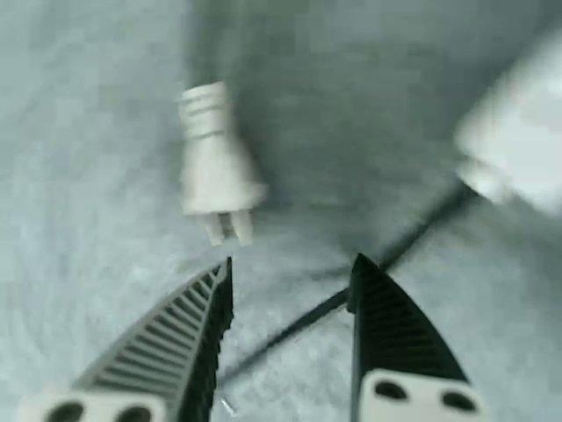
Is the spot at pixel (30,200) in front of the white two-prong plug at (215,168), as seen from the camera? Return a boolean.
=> false
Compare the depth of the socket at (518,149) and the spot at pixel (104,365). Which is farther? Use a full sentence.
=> Of the socket at (518,149) and the spot at pixel (104,365), the one with the larger depth is the socket at (518,149).
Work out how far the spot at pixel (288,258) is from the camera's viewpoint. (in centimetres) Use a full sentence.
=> From the viewpoint of this photo, the spot at pixel (288,258) is 13.8cm away.
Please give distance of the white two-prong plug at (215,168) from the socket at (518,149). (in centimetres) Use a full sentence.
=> The vector from the white two-prong plug at (215,168) to the socket at (518,149) has a length of 8.5cm.
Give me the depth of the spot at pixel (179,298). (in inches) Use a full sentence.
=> Along the camera's viewing axis, the spot at pixel (179,298) is 4.1in out.
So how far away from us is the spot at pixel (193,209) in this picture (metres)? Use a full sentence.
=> The spot at pixel (193,209) is at a depth of 0.132m.
